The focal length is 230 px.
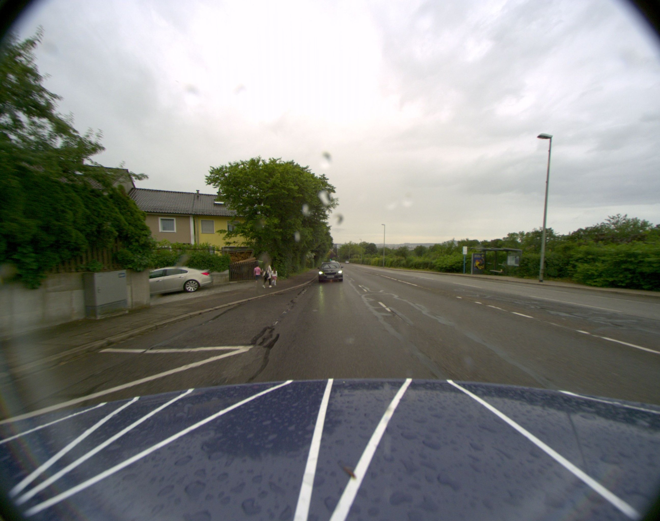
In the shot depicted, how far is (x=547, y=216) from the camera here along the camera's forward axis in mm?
16364

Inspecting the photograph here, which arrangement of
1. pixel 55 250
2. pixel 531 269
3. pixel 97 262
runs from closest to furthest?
pixel 55 250 < pixel 97 262 < pixel 531 269

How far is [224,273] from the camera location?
14.9m

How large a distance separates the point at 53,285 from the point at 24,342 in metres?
1.26

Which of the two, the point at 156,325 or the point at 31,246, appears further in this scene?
the point at 156,325

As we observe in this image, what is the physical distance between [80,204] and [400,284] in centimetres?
1496

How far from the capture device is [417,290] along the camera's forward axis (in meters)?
12.4

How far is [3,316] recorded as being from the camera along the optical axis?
15.0 ft

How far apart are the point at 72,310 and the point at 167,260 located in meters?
8.46

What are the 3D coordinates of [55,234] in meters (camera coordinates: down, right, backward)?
(-0.59, -5.75, -4.83)

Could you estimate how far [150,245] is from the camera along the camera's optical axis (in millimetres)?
7216

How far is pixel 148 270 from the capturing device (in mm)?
7509

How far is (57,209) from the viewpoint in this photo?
4.85 metres

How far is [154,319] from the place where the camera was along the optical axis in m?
6.60

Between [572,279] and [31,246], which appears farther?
[572,279]

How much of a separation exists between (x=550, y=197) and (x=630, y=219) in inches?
3178

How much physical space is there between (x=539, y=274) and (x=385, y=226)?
36.5 meters

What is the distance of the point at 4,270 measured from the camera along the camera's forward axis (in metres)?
4.43

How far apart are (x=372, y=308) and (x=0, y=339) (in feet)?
28.7

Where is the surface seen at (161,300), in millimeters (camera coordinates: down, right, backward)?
(1797, -8222, -11225)

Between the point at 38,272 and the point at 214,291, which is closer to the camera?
the point at 38,272

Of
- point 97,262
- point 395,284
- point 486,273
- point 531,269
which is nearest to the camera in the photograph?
point 97,262

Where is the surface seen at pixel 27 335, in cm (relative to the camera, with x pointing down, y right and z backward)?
(152, -642, -489)
